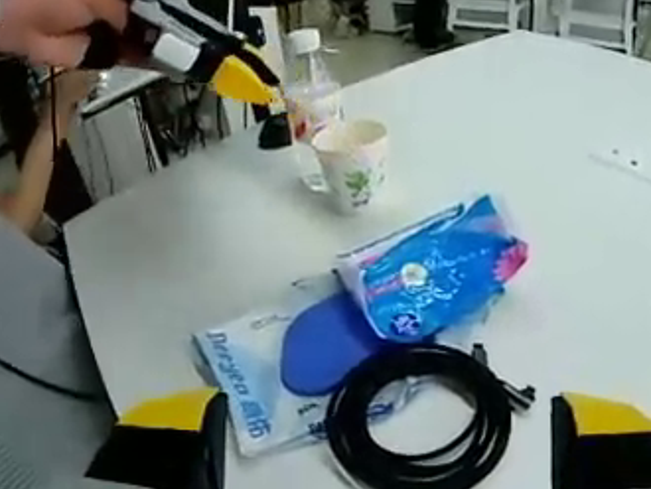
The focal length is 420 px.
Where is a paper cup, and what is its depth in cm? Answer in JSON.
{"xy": [361, 172], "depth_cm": 39.4}
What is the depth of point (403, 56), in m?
3.390
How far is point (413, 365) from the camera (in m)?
0.258
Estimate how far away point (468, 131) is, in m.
0.570
